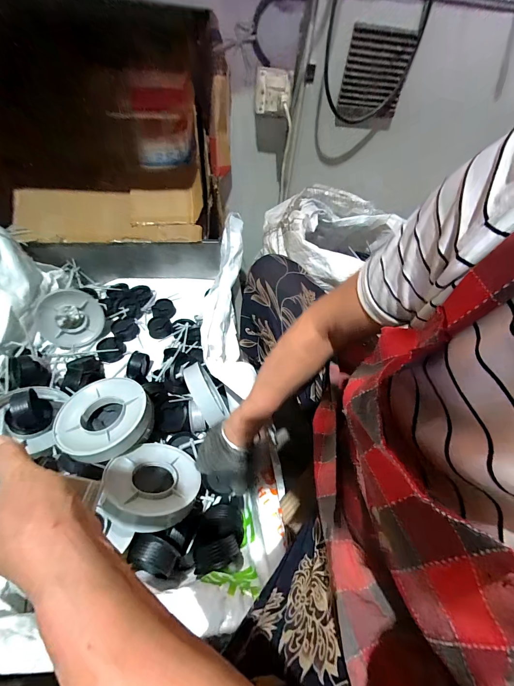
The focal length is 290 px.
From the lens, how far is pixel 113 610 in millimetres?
158

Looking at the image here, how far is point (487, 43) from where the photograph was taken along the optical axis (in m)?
0.664

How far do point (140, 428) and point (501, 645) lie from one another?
1.677 ft

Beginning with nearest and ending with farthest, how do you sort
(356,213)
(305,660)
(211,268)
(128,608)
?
(128,608) < (305,660) < (356,213) < (211,268)

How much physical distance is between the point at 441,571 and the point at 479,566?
28mm

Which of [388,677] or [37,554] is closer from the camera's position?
[37,554]

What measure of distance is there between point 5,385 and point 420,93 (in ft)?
4.003

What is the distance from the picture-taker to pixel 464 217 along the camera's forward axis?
0.193 metres

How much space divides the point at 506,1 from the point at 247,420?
1.021 metres

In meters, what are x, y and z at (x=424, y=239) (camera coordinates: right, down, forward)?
(0.134, -0.083, 0.230)

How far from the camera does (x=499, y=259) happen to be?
17.1cm

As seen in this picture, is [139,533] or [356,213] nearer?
[139,533]

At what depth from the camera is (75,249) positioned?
3.034 ft

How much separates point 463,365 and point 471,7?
2.899ft

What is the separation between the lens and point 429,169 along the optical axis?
915mm

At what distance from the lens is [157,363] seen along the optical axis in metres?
0.809

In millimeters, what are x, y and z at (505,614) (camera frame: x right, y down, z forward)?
(118, 129, 137)

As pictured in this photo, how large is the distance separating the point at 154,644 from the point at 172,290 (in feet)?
3.141

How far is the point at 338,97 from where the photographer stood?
69.6cm

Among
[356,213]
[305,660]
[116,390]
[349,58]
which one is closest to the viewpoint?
[305,660]

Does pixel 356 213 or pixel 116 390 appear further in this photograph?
pixel 356 213

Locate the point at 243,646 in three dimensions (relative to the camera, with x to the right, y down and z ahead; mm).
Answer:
(-10, 232, 221)

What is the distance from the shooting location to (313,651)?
0.718 ft
